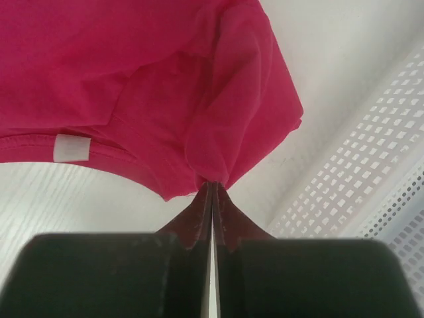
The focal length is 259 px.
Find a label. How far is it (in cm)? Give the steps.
Pixel: (70, 147)
Edge pixels: (70, 161), (73, 135)
Apparent size = √((73 - 70)² + (161 - 135)²) = 26 px
Actual size ≈ 2.1 cm
Depth = focal length · actual size / apparent size = 259 · 2.1 / 26 = 20.9 cm
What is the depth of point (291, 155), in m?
0.286
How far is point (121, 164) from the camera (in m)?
0.233
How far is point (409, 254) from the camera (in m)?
0.356
